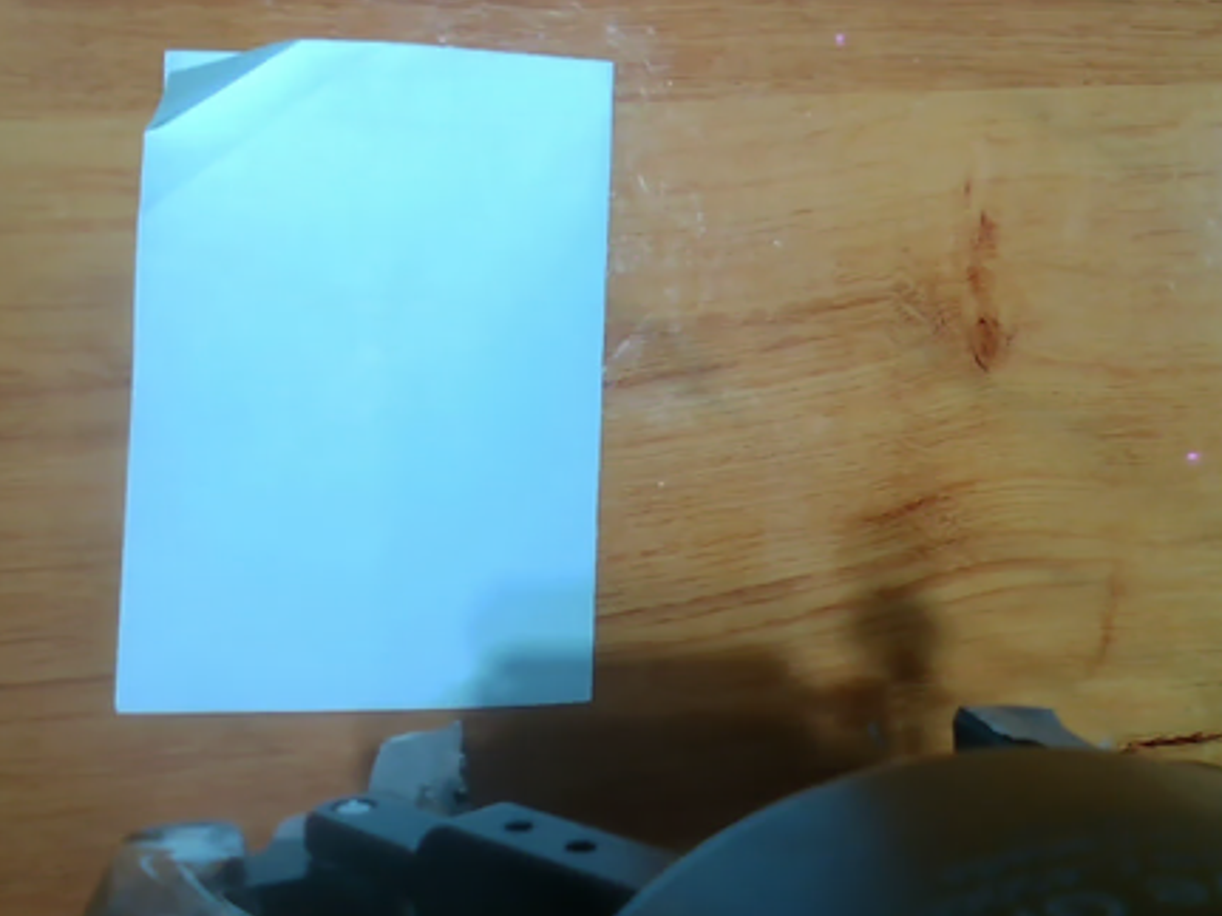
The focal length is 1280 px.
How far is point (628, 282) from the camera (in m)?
0.42
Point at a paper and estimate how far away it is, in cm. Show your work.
Position in the image: (375, 205)
Endpoints: (353, 707), (377, 44)
Apparent size = sqrt((377 - 353)^2 + (707 - 44)^2) = 663 px
Real size ≈ 21.8 cm
Distance = focal length * real size / apparent size = 1280 * 21.8 / 663 = 42.1 cm
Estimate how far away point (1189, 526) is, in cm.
42.6
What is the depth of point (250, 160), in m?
0.42
